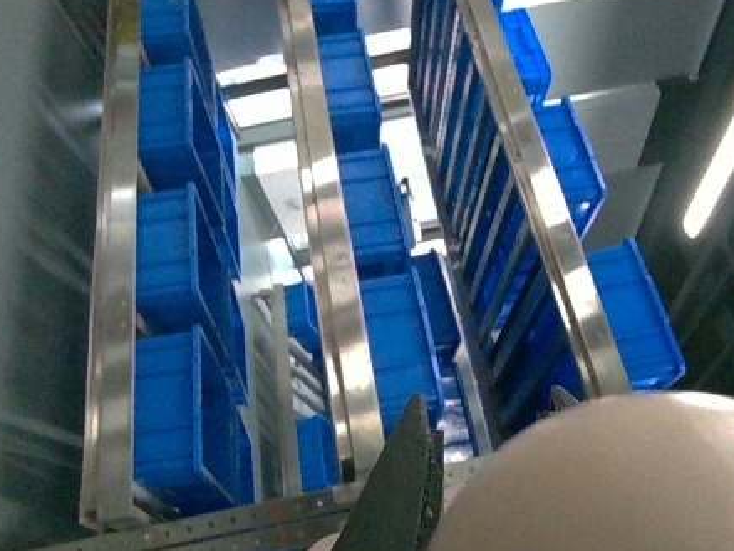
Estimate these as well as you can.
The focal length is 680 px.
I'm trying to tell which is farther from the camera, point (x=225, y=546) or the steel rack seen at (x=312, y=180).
The farther one is the steel rack seen at (x=312, y=180).
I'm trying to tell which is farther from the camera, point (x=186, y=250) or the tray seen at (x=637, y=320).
The farther one is point (x=186, y=250).
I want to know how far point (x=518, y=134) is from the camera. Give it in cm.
The camera is 176.5 centimeters from point (x=518, y=134).
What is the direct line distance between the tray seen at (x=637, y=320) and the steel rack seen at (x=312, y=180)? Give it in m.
About 0.892 meters, straight-line.
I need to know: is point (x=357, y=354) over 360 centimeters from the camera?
No
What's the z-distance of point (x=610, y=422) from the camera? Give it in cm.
Estimated at 7.2 centimeters.
